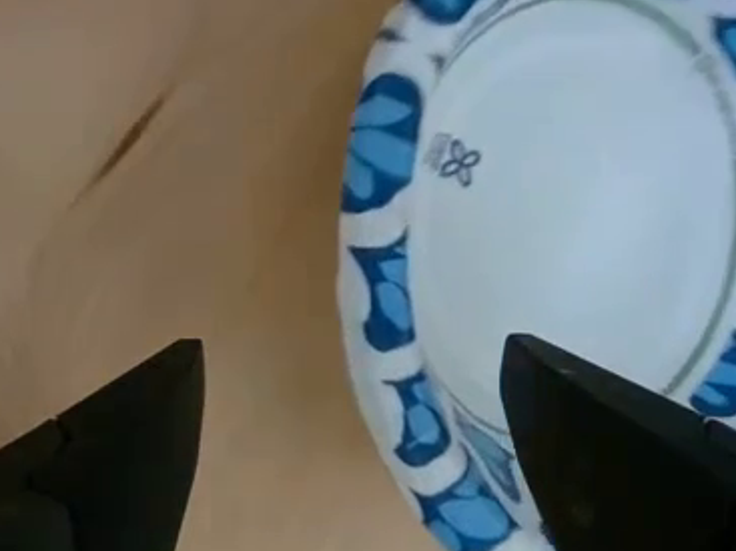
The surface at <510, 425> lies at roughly 95 mm from the camera.
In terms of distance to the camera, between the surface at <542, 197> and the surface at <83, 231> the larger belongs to the surface at <542, 197>.
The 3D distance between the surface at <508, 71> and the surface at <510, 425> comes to 112 mm.
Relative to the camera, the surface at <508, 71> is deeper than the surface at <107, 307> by 38 mm.
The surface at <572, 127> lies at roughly 188 mm from the camera.
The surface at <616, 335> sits 205 mm from the camera.
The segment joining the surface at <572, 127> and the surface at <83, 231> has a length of 134 mm.
